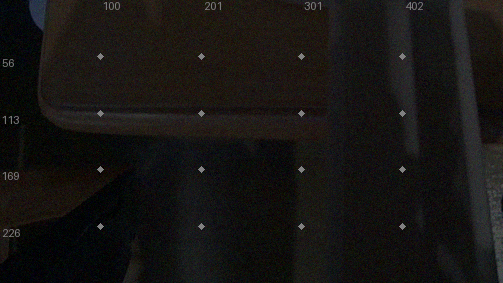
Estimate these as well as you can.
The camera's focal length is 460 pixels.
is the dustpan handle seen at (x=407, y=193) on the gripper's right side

Yes.

